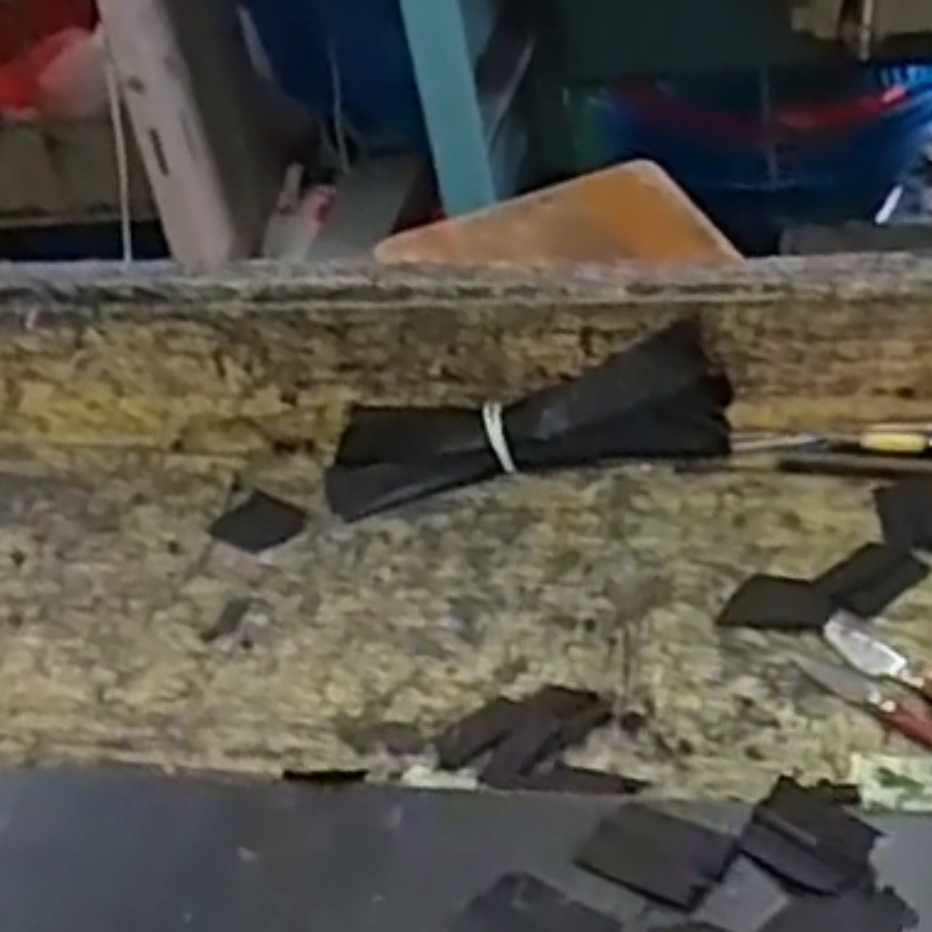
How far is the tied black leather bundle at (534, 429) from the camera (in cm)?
59.3
